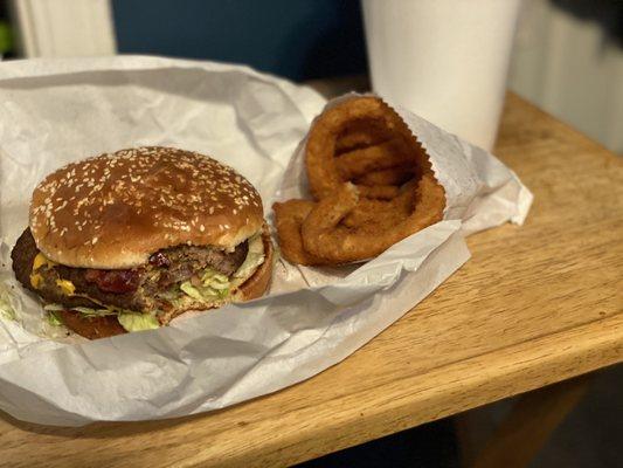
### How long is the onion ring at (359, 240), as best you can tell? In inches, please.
3.0 inches

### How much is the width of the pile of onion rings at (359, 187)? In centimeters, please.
9.5 centimeters

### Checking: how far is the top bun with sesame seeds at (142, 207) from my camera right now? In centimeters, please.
55.2 centimeters

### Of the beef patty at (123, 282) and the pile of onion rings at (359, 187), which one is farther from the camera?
the pile of onion rings

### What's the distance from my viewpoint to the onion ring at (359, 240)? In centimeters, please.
58.4 centimeters

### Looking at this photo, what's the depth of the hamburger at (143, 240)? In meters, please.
0.541 meters

